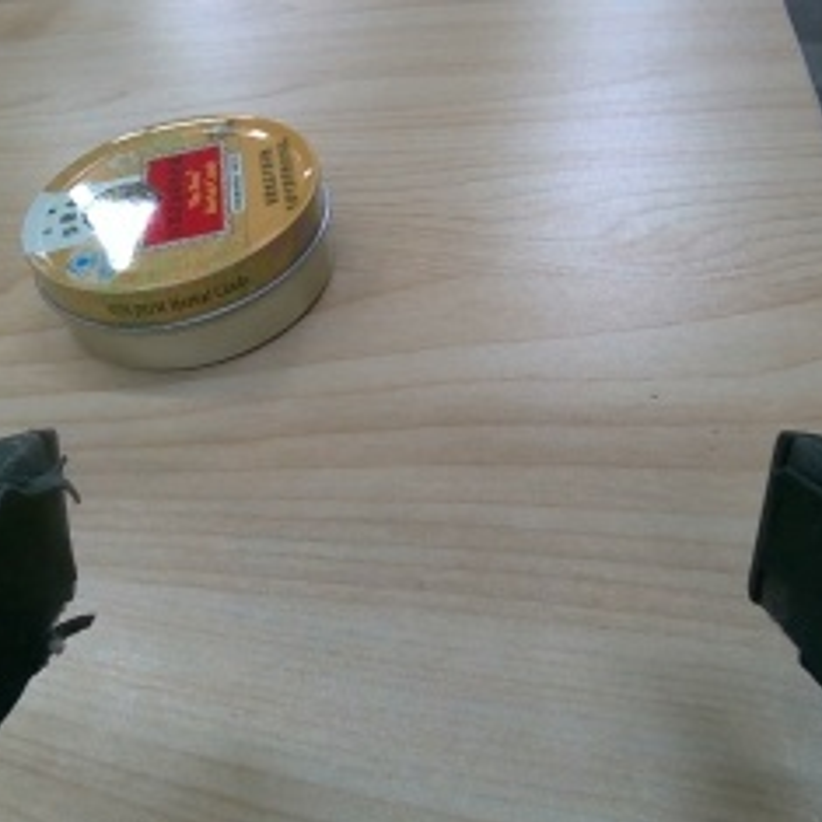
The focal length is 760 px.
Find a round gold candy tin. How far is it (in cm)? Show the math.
Location: (176, 225)
Opposite edges: (38, 288), (326, 201)
Span in the image = √((326 − 38)² + (288 − 201)²) = 301 px
True span ≈ 6.5 cm
Depth = focal length × true span ÷ span in the image = 760 × 6.5 ÷ 301 = 16.4 cm
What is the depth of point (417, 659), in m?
0.119
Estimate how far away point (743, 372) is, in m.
0.146
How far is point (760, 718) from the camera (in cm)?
10.6
